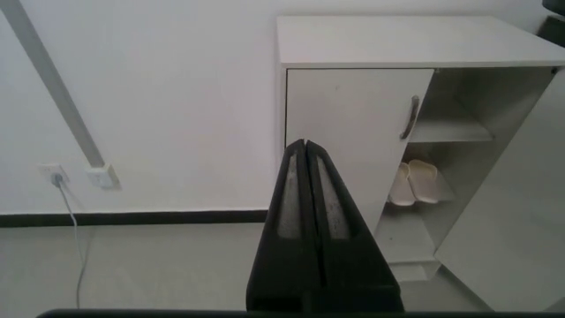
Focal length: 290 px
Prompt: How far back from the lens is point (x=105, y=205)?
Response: about 40 inches

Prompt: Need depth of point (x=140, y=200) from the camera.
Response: about 40 inches

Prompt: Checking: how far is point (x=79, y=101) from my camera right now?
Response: about 29 inches

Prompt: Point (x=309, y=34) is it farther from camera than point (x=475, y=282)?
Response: no

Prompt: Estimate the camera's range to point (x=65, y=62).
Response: about 27 inches

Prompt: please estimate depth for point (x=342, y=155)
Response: about 21 inches

